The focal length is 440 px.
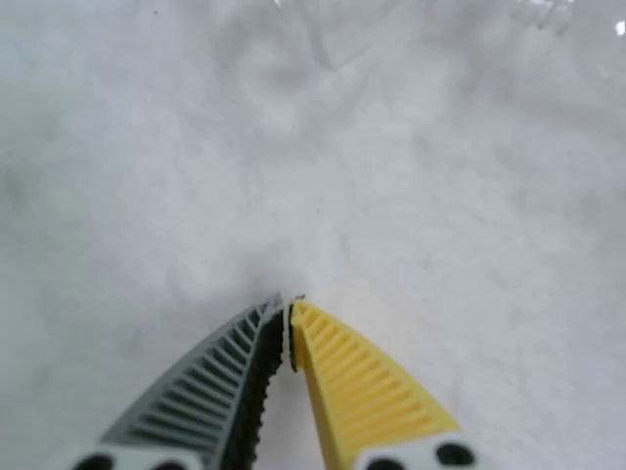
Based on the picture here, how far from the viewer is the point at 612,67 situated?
4.90 inches

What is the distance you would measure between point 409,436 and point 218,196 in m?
0.087

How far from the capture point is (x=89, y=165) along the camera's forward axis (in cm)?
13.6

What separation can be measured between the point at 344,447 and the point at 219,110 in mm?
102

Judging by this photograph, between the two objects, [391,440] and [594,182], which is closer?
[391,440]

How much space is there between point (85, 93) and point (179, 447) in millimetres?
107

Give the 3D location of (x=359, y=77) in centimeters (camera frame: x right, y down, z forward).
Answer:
(1.4, -4.8, 13.4)

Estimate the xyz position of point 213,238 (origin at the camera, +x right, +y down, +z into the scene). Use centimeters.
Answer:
(-3.3, 0.1, 14.3)

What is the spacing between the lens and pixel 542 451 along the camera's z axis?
123 mm

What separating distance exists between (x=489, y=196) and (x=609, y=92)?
0.044 m

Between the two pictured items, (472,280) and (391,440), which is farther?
(472,280)

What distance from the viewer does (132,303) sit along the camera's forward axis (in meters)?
0.145

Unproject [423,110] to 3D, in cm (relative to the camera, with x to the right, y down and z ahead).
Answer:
(3.3, -3.8, 13.4)

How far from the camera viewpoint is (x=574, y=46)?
126mm

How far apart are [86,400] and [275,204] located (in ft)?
0.281

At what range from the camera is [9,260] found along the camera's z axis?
5.32 inches

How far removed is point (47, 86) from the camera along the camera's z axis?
13.6 centimetres

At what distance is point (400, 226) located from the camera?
0.134m

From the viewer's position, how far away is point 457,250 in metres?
0.131

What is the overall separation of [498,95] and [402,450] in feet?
0.331

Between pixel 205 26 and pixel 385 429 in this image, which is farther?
pixel 205 26
